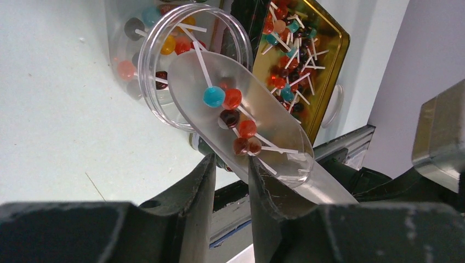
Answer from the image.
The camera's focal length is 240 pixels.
Tell me which of the gold tin and the pale table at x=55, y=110 is more distant from the lens.
the gold tin
one of the candies how wide
Report lengths in cm.
around 1.2cm
